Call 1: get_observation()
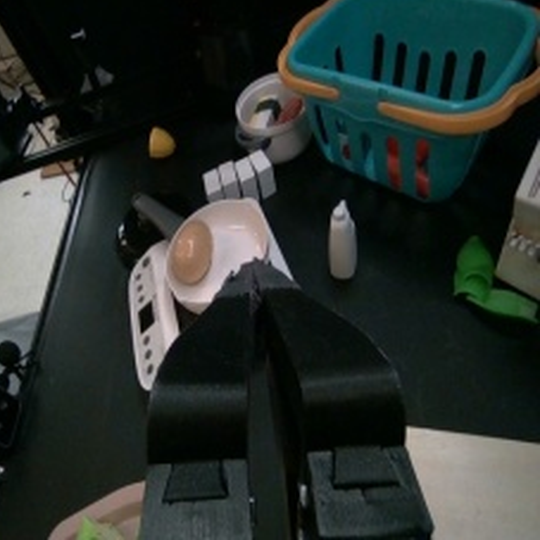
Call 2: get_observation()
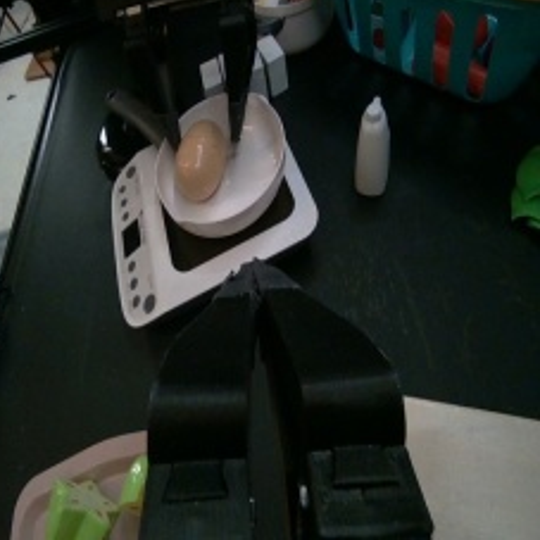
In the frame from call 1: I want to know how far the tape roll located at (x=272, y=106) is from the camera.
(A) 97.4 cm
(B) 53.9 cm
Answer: (B)
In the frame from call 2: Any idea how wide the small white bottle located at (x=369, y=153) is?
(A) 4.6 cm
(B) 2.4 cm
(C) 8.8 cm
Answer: (B)
